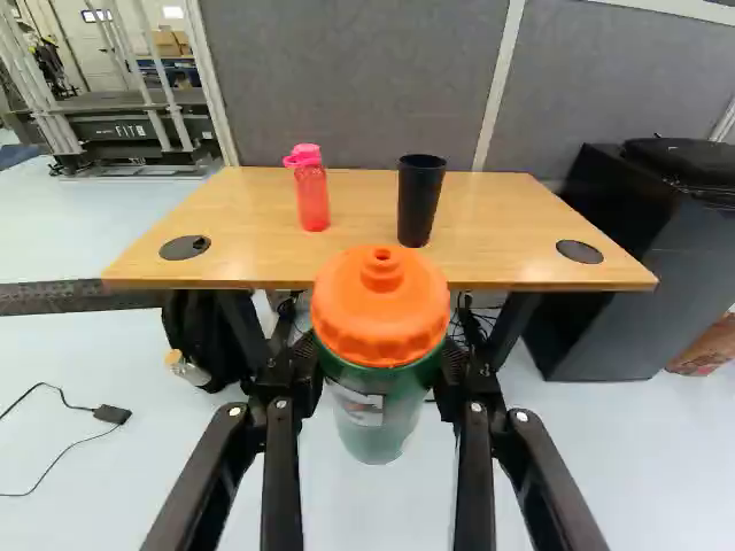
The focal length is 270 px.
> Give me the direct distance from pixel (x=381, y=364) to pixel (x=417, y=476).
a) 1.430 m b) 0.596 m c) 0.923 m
c
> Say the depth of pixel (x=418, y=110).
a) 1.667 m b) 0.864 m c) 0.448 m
b
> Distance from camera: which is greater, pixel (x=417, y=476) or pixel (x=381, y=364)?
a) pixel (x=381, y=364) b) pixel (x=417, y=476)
b
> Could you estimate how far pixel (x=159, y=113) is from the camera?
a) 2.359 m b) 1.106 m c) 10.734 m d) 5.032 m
a
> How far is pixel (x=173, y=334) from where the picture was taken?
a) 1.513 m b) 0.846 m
b
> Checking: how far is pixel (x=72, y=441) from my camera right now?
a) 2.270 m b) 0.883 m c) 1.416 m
b
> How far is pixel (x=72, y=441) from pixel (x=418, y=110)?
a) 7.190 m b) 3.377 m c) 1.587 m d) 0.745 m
c
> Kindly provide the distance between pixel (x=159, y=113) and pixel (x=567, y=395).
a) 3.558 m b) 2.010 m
a
